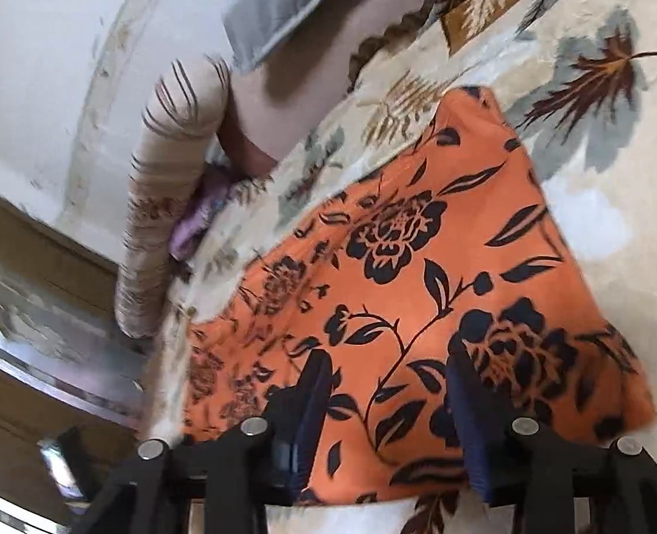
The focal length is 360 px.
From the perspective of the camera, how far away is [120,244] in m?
1.308

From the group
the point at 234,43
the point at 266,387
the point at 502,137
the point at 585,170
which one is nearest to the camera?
the point at 585,170

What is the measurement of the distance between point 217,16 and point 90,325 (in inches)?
43.46

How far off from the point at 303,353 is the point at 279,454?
0.586ft

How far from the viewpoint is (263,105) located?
59.2 cm

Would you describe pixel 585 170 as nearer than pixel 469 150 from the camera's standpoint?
Yes

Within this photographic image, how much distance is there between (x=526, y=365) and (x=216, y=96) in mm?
624

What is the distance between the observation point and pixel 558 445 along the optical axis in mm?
61

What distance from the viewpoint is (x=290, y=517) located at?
227 mm

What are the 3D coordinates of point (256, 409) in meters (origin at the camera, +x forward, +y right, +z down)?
(0.282, -0.064, 0.119)

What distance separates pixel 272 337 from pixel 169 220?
1.620 feet

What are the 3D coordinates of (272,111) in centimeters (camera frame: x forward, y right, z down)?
(59.4, -10.8, -27.5)

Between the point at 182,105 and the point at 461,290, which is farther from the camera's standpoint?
the point at 182,105

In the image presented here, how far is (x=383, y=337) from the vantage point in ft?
0.648

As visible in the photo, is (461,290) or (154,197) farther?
(154,197)

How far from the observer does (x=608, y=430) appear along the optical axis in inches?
3.36

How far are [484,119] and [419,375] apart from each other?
0.562 ft

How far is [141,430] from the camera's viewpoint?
30.39 inches

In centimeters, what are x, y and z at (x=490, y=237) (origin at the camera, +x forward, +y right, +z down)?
(16.9, 8.2, -1.5)

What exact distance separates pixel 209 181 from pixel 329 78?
340 mm

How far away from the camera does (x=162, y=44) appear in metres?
0.743

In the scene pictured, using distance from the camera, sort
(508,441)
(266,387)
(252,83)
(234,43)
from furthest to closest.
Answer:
(252,83) > (234,43) > (266,387) > (508,441)

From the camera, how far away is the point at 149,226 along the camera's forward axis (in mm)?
663
